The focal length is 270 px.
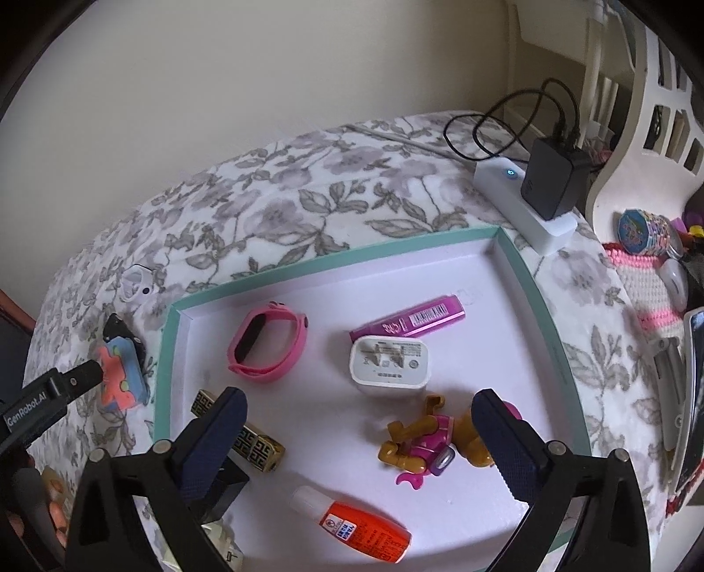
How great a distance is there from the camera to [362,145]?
0.323 metres

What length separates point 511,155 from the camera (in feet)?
0.912

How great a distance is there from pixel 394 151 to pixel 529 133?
0.257m

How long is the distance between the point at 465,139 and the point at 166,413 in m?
0.469

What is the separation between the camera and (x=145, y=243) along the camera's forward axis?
0.323 metres

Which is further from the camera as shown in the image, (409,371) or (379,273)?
(379,273)

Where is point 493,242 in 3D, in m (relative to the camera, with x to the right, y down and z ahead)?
(0.112, -0.056, 0.198)

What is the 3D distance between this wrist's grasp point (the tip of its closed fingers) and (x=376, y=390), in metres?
0.021

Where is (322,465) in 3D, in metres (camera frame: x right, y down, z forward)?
(-0.023, 0.101, 0.155)

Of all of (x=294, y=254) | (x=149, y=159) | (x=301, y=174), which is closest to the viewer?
(x=294, y=254)

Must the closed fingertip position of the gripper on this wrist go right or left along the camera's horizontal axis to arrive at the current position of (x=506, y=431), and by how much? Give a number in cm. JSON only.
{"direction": "right", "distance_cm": 4.9}

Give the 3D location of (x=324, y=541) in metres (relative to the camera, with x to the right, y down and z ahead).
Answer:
(-0.021, 0.152, 0.129)

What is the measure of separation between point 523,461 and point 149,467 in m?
0.109

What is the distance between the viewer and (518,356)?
0.542 feet

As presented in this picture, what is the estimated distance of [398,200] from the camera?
0.838ft

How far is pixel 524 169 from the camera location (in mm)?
259

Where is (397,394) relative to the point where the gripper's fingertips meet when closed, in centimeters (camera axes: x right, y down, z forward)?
(2.2, 1.2, 2.1)

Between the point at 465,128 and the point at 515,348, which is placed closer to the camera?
the point at 515,348

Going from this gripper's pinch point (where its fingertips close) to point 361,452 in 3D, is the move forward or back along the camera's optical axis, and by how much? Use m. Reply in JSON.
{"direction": "forward", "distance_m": 0.026}

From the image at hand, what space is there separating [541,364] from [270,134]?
0.489 meters

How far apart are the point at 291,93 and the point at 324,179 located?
0.698 ft

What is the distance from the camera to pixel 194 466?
0.198 ft

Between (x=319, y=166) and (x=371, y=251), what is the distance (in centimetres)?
19.0

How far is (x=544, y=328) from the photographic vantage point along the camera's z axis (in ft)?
0.500

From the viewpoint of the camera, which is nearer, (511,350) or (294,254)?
(511,350)

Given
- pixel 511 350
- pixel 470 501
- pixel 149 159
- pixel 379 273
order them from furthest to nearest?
pixel 149 159 > pixel 379 273 > pixel 511 350 > pixel 470 501

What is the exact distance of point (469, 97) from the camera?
35.4 centimetres
